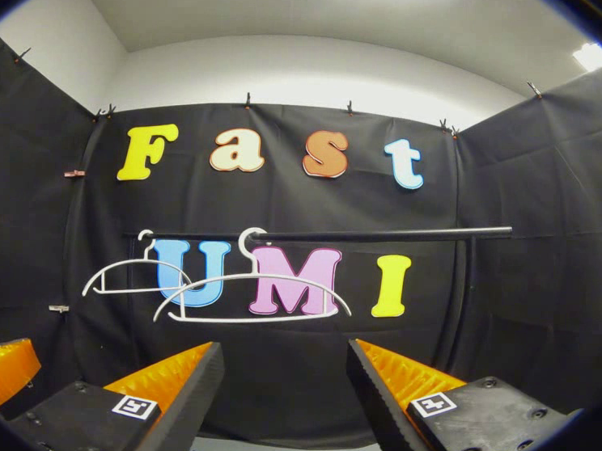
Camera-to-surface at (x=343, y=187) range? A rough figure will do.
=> 1047mm
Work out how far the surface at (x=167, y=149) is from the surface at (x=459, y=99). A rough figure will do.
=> 2020mm
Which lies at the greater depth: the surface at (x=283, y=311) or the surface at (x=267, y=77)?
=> the surface at (x=267, y=77)
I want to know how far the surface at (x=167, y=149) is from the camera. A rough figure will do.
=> 977mm
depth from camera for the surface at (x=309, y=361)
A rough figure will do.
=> 871mm
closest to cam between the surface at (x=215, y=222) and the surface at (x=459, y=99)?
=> the surface at (x=215, y=222)
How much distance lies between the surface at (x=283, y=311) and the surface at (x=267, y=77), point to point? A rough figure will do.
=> 1500mm
